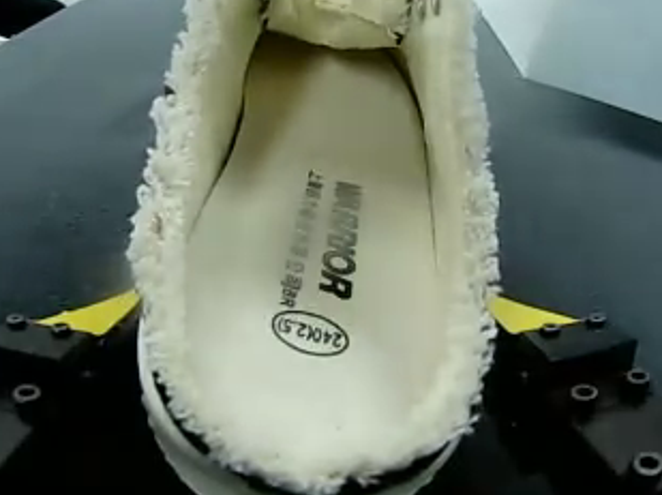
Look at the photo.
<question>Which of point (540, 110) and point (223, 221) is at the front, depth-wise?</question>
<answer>Point (223, 221) is closest.</answer>
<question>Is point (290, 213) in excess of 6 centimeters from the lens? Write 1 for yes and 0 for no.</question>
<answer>1</answer>
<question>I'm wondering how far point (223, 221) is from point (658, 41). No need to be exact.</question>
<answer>Best guess: 37 centimeters.</answer>
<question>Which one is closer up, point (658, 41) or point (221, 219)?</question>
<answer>point (221, 219)</answer>
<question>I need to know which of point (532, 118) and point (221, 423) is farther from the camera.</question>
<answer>Point (532, 118) sits farther back.</answer>
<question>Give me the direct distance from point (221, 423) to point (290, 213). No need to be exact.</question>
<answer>7 centimeters</answer>
